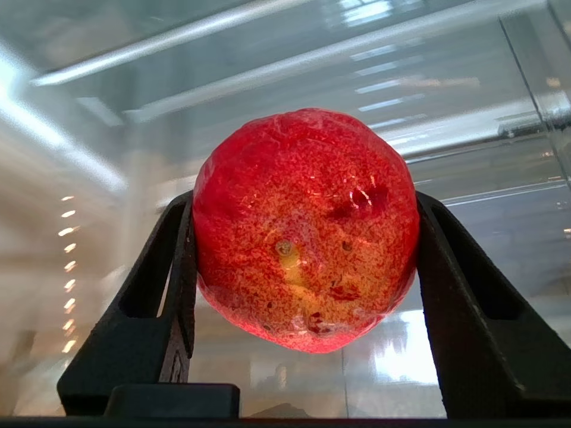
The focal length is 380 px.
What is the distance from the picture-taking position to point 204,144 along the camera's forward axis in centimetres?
44.4

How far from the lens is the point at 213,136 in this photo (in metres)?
0.44

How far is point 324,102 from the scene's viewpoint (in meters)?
0.42

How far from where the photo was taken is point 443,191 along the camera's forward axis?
0.40 meters
